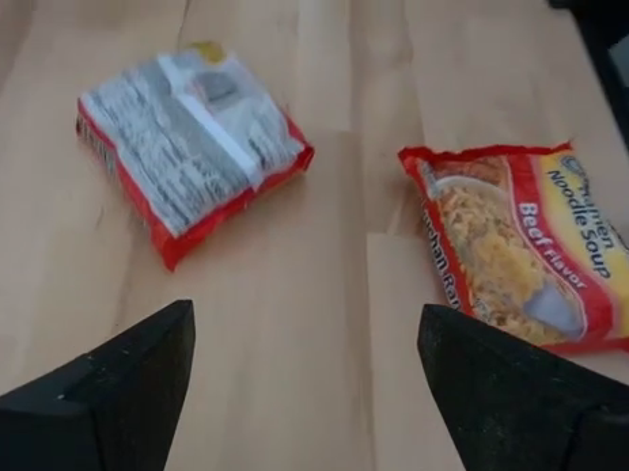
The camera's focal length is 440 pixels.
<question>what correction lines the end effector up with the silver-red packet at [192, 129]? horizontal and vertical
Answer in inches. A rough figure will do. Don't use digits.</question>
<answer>left by two inches and up by one inch</answer>
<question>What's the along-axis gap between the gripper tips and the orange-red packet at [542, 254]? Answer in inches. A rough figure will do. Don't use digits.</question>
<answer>four inches</answer>
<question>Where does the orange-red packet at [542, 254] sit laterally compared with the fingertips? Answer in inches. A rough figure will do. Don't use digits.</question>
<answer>right by five inches</answer>
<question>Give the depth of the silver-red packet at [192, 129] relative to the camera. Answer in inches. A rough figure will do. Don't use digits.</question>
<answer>ten inches</answer>
